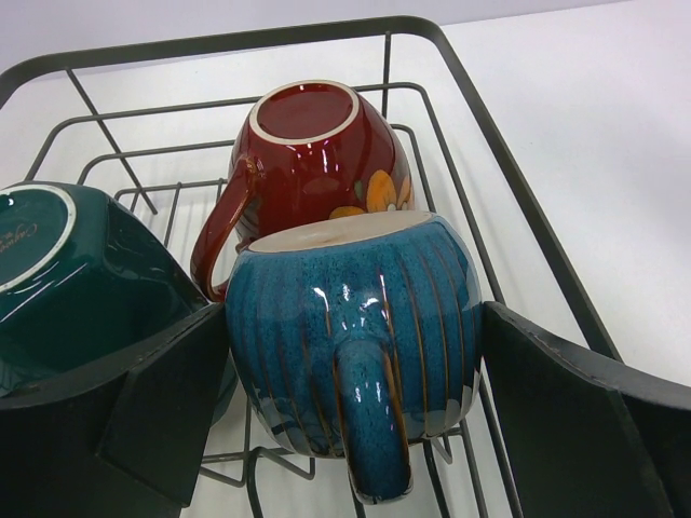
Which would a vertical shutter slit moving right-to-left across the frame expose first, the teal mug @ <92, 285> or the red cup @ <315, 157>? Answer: the red cup
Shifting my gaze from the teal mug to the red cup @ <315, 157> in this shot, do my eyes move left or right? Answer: right
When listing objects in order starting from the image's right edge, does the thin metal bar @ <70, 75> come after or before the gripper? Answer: after
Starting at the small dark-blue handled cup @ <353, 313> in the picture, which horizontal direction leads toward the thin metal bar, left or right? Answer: left
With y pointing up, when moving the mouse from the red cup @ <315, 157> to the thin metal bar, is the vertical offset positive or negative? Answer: positive
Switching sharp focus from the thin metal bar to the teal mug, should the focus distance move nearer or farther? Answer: nearer
